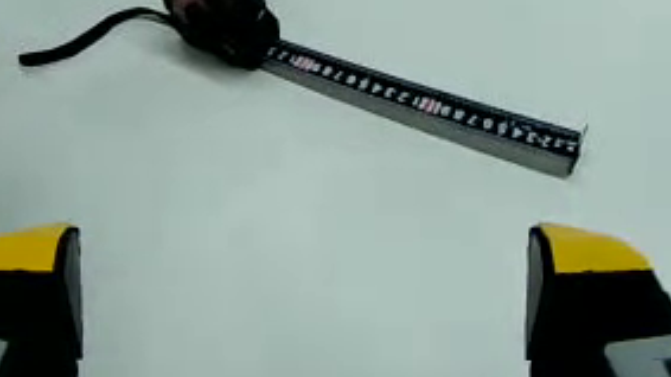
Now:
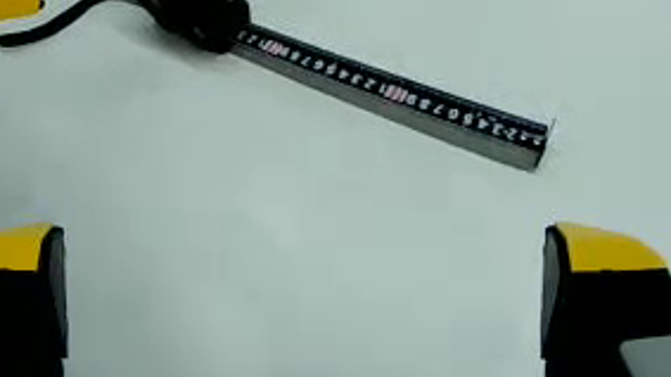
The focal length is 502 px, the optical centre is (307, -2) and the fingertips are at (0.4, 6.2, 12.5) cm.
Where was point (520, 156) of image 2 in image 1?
[555, 163]
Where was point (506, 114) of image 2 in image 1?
[539, 123]
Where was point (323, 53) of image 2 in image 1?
[355, 67]
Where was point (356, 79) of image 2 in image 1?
[390, 92]
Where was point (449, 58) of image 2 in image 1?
[477, 66]
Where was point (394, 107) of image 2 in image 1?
[428, 119]
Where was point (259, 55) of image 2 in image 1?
[290, 71]
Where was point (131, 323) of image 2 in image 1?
[144, 329]
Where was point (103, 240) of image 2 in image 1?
[127, 251]
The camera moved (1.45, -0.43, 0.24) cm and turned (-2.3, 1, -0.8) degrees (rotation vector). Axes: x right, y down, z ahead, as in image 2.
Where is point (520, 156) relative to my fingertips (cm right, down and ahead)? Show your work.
Same point in image 1: (555, 163)
Lens distortion: too large to triangulate
Estimated depth ≈ 27.0 cm
Right of the camera ≈ 12.7 cm
Down from the camera ≈ 9.4 cm
From the fingertips = (right, down, depth) - fingertips = (12.7, 9.4, 27.0) - (0.4, 6.2, 12.5) = (12.3, 3.2, 14.5) cm
Between the fingers? no
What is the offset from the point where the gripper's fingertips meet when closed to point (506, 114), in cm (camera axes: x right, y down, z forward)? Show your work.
Same point in image 1: (539, 123)
Lens distortion: too large to triangulate
Estimated depth ≈ 28.8 cm
Right of the camera ≈ 12.3 cm
Down from the camera ≈ 7.2 cm
From the fingertips = (right, down, depth) - fingertips = (12.3, 7.2, 28.8) - (0.4, 6.2, 12.5) = (11.9, 1.0, 16.3) cm
Between the fingers? no
